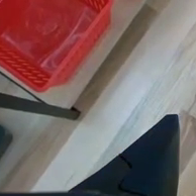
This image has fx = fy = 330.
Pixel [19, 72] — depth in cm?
33.7 centimetres
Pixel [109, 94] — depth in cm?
40.8 centimetres
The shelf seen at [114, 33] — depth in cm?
37.5 centimetres
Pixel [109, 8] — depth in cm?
31.5 centimetres
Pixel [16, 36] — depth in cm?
39.7 centimetres
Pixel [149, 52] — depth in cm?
40.1 centimetres
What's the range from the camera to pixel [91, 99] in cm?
41.3 centimetres
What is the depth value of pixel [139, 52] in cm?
40.5 centimetres
